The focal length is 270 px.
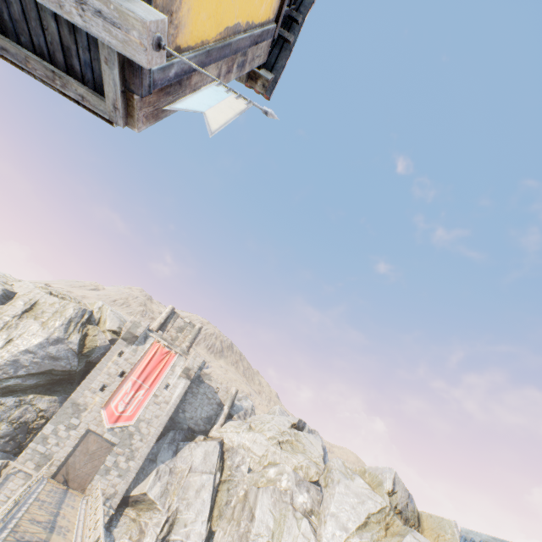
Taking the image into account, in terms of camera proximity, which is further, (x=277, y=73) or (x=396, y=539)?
(x=396, y=539)

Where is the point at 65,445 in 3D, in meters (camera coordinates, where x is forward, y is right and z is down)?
(23.67, -17.94, 15.28)

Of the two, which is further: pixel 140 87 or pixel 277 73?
pixel 277 73

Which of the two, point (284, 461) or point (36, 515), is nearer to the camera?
point (36, 515)

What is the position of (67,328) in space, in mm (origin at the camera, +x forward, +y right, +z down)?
(27875, -20950, 5880)

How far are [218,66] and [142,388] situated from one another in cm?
3165

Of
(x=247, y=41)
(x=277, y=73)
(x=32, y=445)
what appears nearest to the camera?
(x=247, y=41)

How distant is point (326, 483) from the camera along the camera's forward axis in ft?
87.2

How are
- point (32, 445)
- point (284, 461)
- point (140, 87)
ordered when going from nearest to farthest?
point (140, 87) < point (32, 445) < point (284, 461)

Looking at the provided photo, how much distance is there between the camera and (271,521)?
23.0m

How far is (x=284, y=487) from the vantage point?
25.7m

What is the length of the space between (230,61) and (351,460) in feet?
294

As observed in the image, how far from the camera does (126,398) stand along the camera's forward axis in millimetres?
27031

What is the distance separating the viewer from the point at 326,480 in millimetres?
27016

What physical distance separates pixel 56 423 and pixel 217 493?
16.3m

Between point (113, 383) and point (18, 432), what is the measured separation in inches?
303

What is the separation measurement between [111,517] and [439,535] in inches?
1157

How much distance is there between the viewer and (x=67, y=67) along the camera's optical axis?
2246 millimetres

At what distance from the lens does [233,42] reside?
3.05m

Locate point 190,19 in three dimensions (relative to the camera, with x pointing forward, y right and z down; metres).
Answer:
(2.30, -0.69, -2.13)

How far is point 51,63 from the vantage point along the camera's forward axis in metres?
2.28

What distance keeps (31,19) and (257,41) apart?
250cm

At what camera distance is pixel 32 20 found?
6.81 feet
